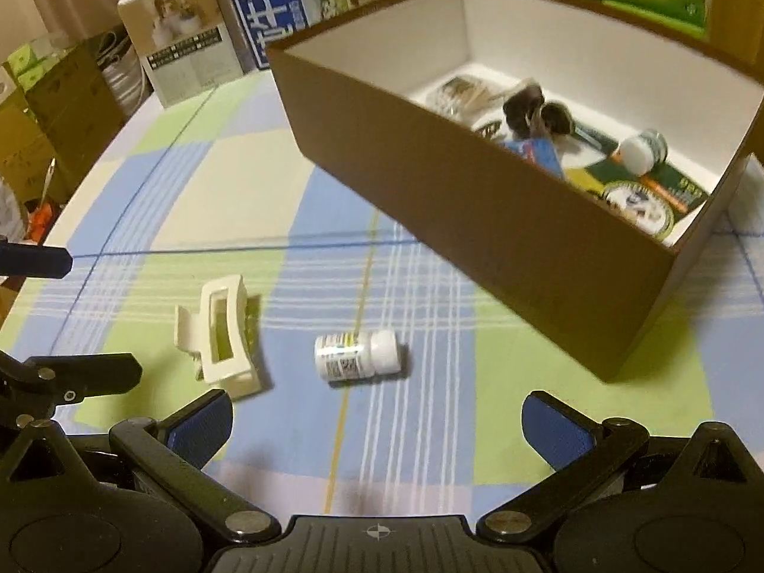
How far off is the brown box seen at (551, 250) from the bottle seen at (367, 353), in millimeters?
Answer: Somewhere around 115 mm.
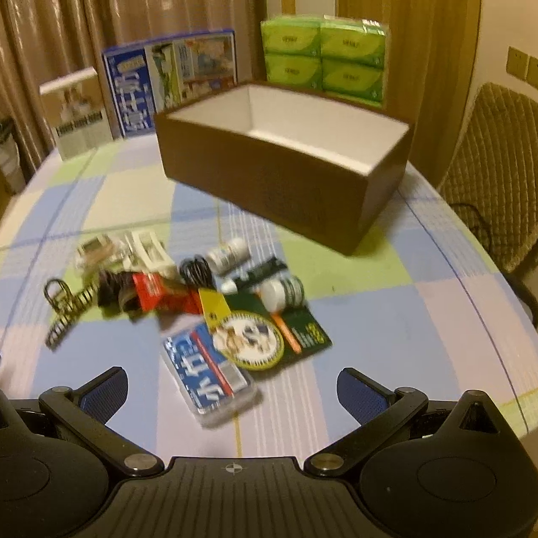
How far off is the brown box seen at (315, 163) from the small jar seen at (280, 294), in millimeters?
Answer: Somewhere around 147 mm.
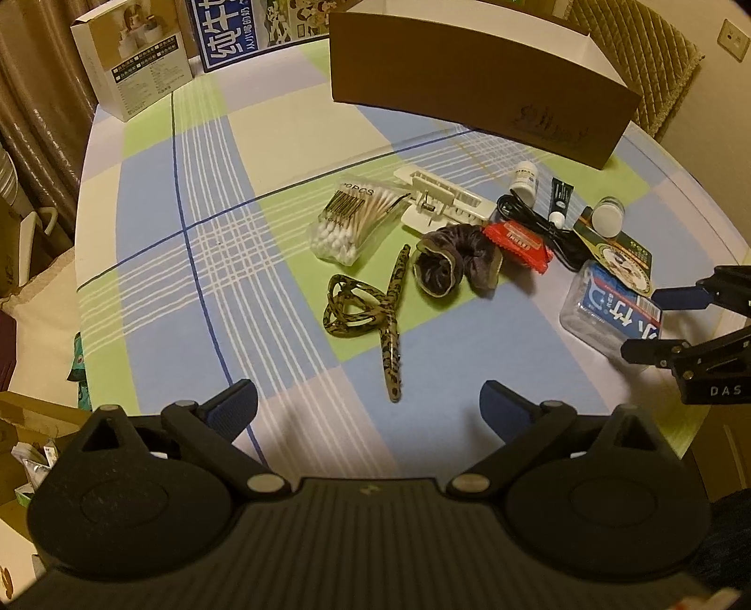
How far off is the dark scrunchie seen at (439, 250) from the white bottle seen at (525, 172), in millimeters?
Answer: Somewhere around 150 mm.
